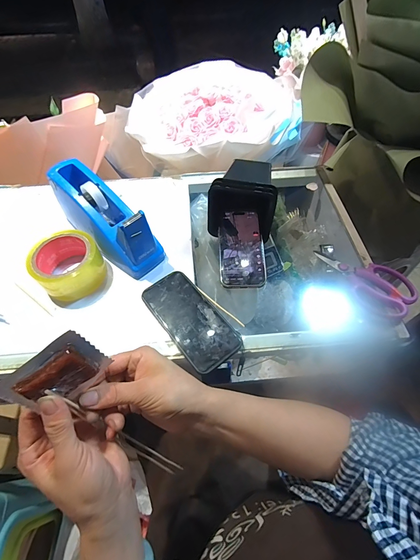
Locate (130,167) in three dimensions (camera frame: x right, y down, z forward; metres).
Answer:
(-0.340, -0.484, 1.184)

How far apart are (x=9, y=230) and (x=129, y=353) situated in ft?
1.386

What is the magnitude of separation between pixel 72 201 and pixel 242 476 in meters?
0.526

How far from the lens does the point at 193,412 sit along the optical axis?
0.851 feet

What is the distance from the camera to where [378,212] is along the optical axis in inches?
24.78

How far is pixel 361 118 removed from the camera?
1.755 ft

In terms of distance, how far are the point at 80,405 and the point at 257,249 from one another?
0.329 m

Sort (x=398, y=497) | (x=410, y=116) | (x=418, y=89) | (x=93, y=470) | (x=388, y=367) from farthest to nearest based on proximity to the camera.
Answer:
(x=388, y=367), (x=410, y=116), (x=418, y=89), (x=93, y=470), (x=398, y=497)

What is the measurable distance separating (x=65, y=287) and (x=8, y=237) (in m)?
0.207

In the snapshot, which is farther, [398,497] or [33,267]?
[33,267]

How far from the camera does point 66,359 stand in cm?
21.7

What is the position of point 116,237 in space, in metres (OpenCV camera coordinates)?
(-0.144, -0.065, 0.426)

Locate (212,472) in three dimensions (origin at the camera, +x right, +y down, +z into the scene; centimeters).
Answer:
(0.3, 32.0, 46.1)

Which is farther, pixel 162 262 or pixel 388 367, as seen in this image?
pixel 388 367

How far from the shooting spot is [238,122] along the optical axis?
2.529ft

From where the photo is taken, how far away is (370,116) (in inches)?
19.75

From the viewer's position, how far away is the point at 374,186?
61.6cm

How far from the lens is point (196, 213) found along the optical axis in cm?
56.2

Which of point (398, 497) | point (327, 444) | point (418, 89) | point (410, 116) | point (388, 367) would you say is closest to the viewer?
point (398, 497)

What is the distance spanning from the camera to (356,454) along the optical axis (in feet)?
0.892

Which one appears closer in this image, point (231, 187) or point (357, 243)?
point (231, 187)

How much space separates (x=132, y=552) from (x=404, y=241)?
30.44 inches

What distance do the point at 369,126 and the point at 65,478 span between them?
691 mm
